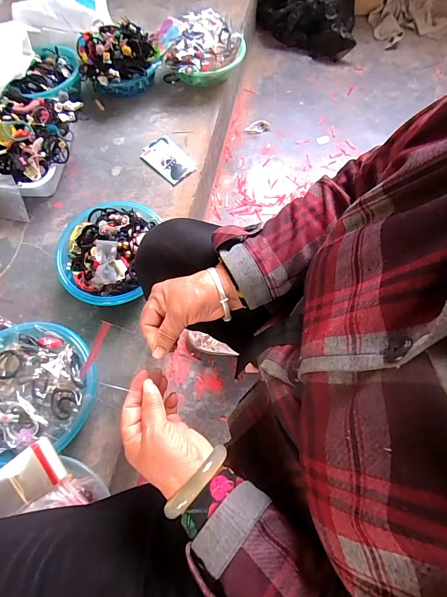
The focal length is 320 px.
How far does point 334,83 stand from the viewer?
3.853ft

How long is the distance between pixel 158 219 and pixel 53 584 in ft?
1.775

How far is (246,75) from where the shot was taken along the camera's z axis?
1171mm

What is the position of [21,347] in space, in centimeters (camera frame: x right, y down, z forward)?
(-34.8, 8.1, 53.6)

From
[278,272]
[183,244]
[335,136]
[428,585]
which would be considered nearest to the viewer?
[428,585]

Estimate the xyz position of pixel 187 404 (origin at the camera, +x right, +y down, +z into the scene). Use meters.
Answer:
(-0.087, 0.243, 0.759)

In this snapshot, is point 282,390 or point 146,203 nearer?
point 282,390

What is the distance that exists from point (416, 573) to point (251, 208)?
89.8cm

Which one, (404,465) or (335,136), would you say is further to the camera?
(335,136)

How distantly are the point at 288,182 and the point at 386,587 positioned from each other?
98.0 cm

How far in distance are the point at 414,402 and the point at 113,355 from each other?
0.549 metres

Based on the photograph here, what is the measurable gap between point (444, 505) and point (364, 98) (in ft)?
4.572

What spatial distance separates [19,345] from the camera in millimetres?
541

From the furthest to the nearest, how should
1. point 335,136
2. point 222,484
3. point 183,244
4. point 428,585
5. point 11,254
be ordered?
point 335,136
point 11,254
point 183,244
point 222,484
point 428,585

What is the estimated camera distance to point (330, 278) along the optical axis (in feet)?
0.825

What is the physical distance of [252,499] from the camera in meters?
0.295

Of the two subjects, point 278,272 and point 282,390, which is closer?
point 282,390

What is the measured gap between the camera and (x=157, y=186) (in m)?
0.760

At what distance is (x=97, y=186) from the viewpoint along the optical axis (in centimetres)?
75.9

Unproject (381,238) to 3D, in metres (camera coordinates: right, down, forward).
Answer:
(0.103, -0.040, 0.210)

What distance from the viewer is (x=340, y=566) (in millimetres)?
212

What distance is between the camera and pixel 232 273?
34.2 centimetres

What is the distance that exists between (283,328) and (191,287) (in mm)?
104
